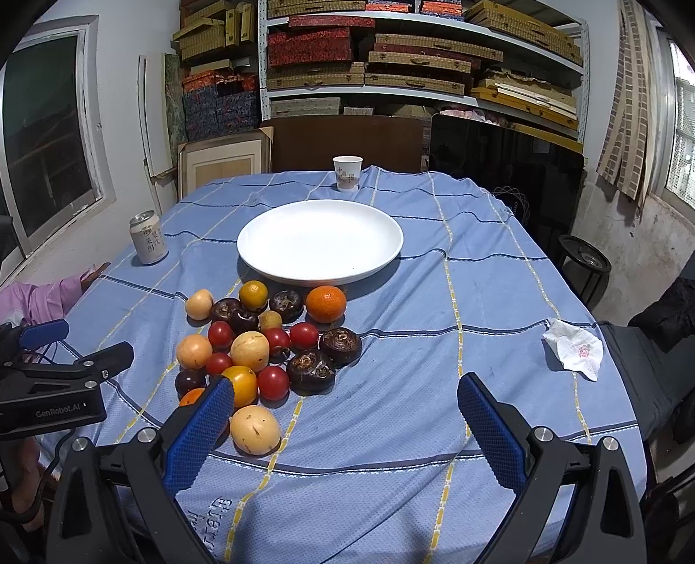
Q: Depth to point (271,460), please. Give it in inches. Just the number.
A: 7
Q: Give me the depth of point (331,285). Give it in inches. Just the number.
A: 13
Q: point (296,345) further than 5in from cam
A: yes
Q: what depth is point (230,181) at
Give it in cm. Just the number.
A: 79
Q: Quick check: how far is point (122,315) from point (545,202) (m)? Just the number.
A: 1.87
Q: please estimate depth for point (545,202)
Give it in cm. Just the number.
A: 129
